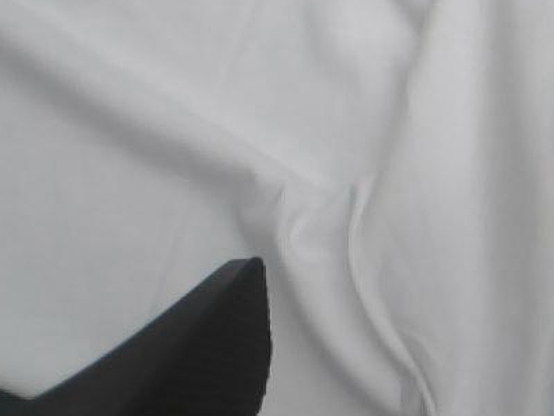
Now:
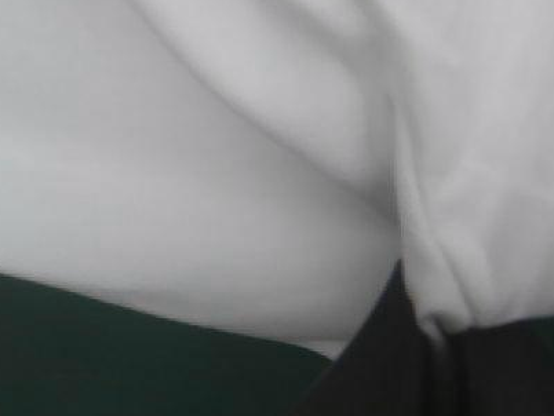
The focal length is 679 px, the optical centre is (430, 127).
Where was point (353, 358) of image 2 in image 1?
on the gripper
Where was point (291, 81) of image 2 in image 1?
[355, 365]
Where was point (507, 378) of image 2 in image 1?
on the gripper
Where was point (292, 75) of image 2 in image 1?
[356, 361]
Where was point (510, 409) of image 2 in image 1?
on the gripper
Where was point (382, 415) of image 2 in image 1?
on the gripper
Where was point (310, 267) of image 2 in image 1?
out of view
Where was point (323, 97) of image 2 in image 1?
[368, 373]
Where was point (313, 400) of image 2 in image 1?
on the gripper
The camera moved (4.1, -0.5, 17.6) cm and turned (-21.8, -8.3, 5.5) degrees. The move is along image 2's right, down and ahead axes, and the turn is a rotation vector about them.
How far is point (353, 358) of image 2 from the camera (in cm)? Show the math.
Match in image 1: it moves with the camera, so can't triangulate
Depth ≈ 8.5 cm
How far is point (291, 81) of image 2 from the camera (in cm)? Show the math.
Match in image 1: (355, 365)
Lens distortion: small
Without the rotation = (355, 365) rotated by (21.8, 8.3, -5.5) degrees = (466, 98)
Disparity in x = 466 - 291 = 175 px
Pixels from centre = 466 - 430 = 36 px
Depth = (focal length × move right - pixels from centre × move ahead) / disparity = (679 × 4.1 - 36 × 17.6) / 175 = (2783.9 - 633.6) / 175 = 2150.3 / 175 = 12.3 cm
